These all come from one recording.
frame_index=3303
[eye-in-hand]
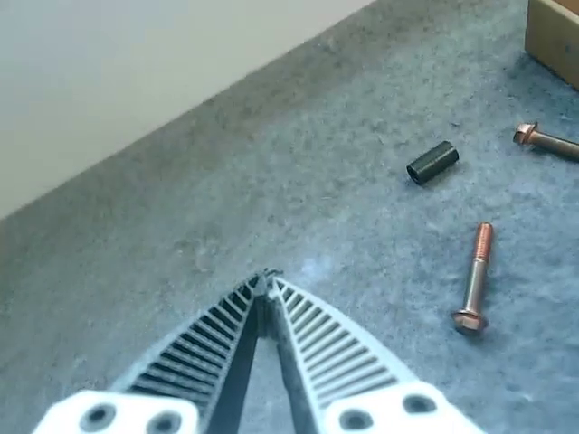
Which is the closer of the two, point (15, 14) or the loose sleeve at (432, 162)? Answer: Looks like the loose sleeve at (432, 162).
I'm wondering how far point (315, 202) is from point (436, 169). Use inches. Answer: About 3.8 inches, straight-line.
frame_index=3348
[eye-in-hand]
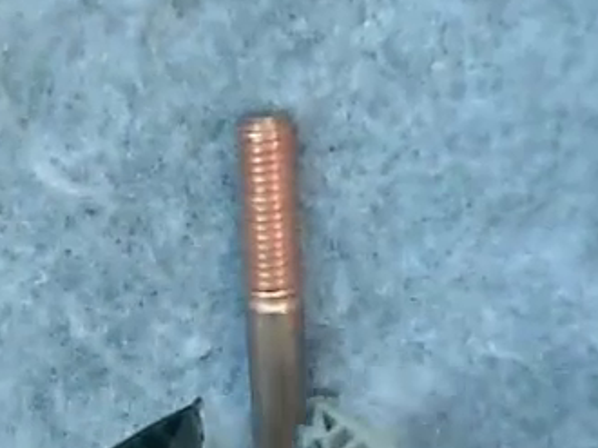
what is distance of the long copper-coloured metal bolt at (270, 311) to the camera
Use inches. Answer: About 5.1 inches from the camera.
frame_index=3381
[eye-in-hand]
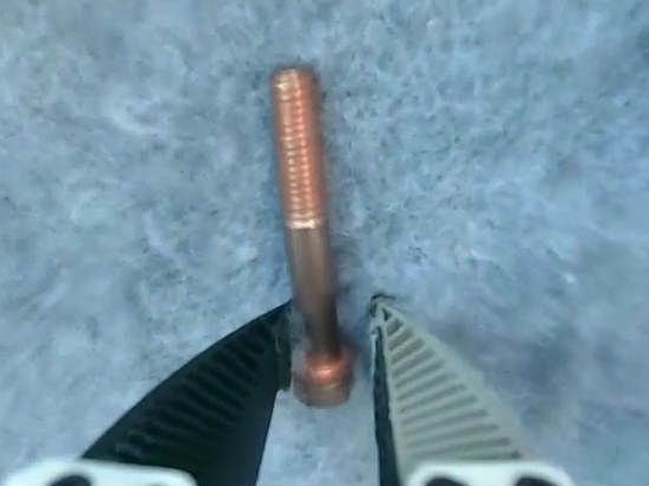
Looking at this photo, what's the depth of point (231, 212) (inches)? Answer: Looks like 4.5 inches.
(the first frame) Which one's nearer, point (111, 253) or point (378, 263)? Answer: It looks like point (378, 263) is nearer.
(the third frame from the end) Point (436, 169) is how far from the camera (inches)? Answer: Looks like 11.8 inches.
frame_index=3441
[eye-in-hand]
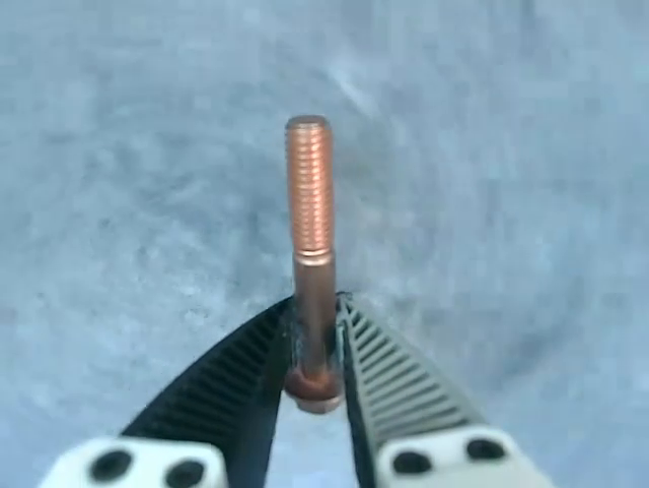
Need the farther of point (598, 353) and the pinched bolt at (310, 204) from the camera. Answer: Point (598, 353), it's more distant.
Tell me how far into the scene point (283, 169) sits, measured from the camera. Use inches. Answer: That's 4.5 inches.
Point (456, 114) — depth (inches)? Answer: It's roughly 4.2 inches from the lens.
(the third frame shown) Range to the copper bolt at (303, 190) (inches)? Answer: I'd estimate 4.2 inches.
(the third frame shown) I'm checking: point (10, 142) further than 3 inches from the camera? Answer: Yes
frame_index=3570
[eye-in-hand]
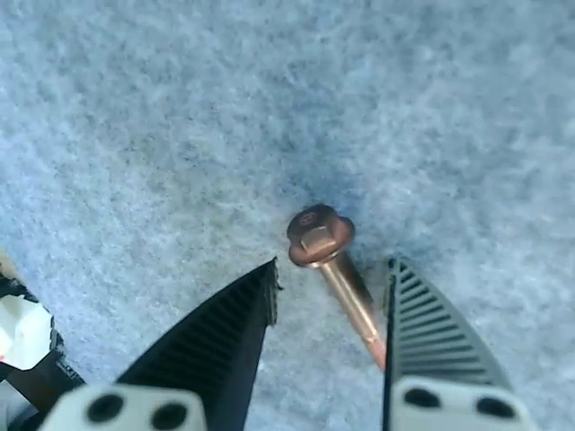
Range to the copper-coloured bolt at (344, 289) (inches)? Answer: Looks like 4.9 inches.
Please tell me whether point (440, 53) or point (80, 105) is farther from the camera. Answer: Point (80, 105), I'd say.
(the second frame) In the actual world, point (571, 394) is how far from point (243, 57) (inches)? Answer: Estimated: 3.2 inches.
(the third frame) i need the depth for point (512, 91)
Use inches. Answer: It's 4.0 inches away.
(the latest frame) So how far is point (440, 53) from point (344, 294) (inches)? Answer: About 2.9 inches apart.
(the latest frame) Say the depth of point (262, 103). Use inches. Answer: 4.4 inches, roughly.
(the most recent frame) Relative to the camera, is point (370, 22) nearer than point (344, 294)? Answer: Yes
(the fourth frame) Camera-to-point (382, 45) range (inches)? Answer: About 3.8 inches.
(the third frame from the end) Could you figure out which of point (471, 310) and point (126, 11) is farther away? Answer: Point (471, 310).
